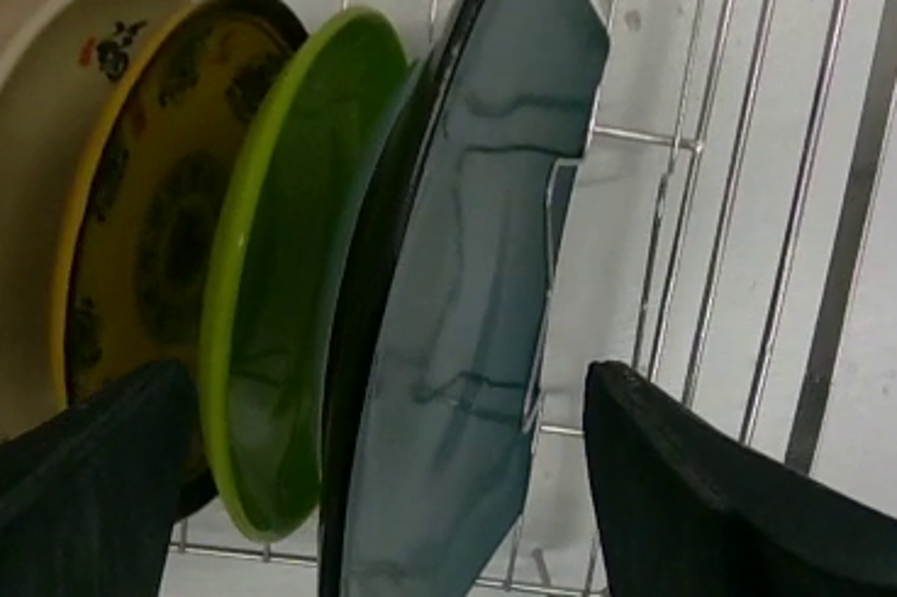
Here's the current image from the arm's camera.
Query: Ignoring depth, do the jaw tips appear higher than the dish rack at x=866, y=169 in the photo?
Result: No.
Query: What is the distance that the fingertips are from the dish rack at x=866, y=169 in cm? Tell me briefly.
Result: The distance separating the dish rack at x=866, y=169 from the fingertips is 27.7 centimetres.
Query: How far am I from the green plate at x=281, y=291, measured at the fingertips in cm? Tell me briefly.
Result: The gap from the gripper tips to the green plate at x=281, y=291 is around 7.4 centimetres.
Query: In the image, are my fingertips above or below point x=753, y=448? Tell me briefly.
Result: In the image, the fingertips are above point x=753, y=448.
